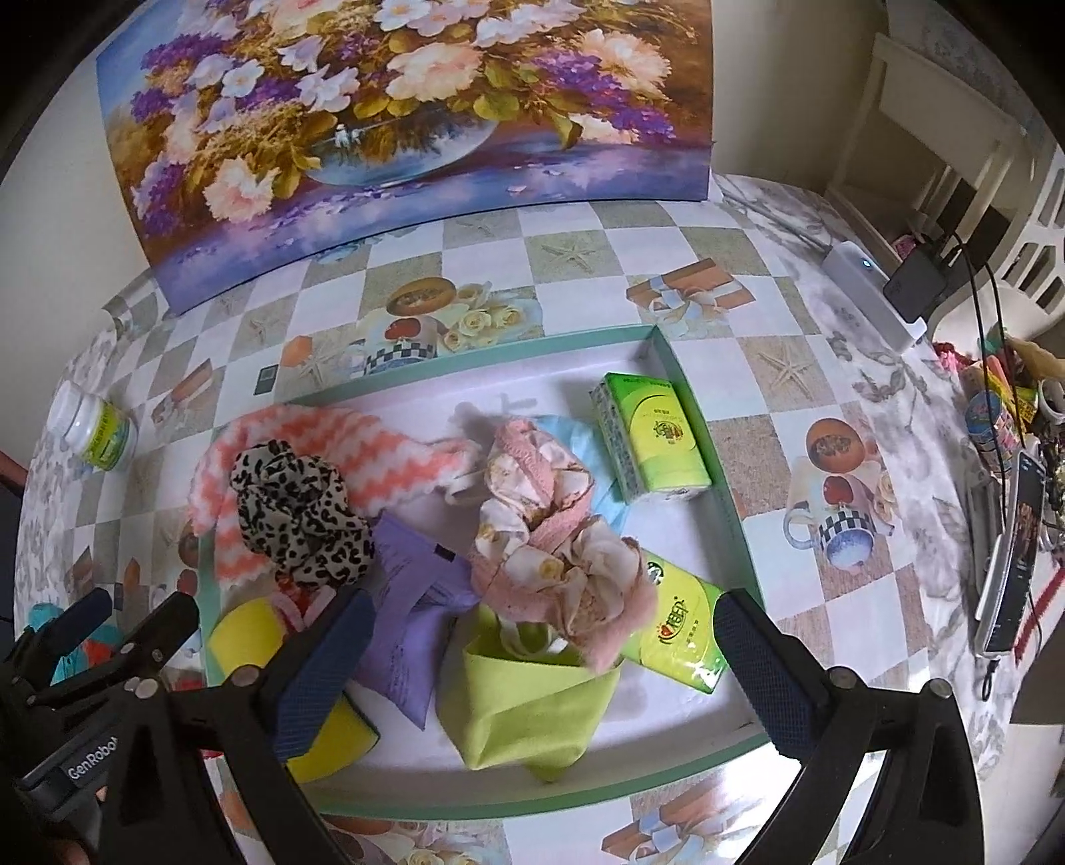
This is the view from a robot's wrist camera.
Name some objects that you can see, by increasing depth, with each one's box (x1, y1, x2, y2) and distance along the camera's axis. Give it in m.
purple snack packet: [354, 512, 480, 729], 0.157 m
yellow sponge: [208, 598, 379, 783], 0.158 m
green tissue pack: [622, 550, 728, 693], 0.158 m
lime green cloth: [437, 606, 620, 781], 0.162 m
leopard print scrunchie: [230, 440, 374, 589], 0.164 m
shallow white tray: [300, 326, 766, 820], 0.166 m
pink striped fuzzy cloth: [188, 405, 479, 585], 0.183 m
green tissue pack: [591, 373, 711, 503], 0.183 m

